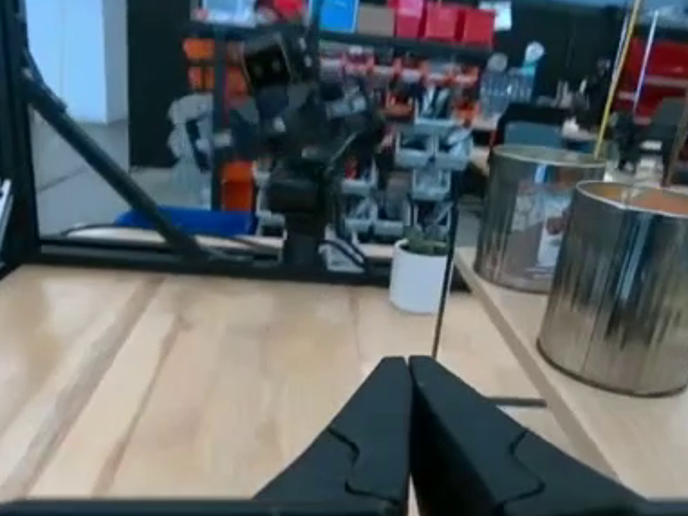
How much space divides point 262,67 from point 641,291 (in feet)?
1.41

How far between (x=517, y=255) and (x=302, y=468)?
348 mm

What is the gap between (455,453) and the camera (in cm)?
7.1

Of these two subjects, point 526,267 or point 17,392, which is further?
point 17,392

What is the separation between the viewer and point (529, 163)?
37.3cm

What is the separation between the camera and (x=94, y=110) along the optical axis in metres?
4.59

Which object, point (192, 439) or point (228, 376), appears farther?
point (228, 376)

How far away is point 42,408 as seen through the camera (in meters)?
0.46

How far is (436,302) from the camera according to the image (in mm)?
700

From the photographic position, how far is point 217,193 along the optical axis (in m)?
2.73

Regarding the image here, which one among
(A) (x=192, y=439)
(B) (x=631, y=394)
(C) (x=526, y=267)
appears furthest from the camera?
(A) (x=192, y=439)

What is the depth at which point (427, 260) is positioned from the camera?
679 millimetres

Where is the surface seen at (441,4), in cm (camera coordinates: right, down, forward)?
(36.1, -93.7, 218.8)

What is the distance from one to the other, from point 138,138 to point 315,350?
12.261ft

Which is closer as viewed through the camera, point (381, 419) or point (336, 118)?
point (381, 419)

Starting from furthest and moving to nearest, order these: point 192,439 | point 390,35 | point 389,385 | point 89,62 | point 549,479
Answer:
point 89,62, point 390,35, point 192,439, point 389,385, point 549,479

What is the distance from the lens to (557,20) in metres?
4.64

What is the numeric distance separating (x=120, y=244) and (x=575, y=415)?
667 millimetres

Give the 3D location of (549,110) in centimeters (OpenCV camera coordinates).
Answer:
(78.8, -56.2, 224.8)

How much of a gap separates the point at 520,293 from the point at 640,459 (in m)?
0.17

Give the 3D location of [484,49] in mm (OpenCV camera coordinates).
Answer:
(537, -793, 2248)

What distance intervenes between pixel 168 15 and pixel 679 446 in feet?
13.28

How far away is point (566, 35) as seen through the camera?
466.1 cm
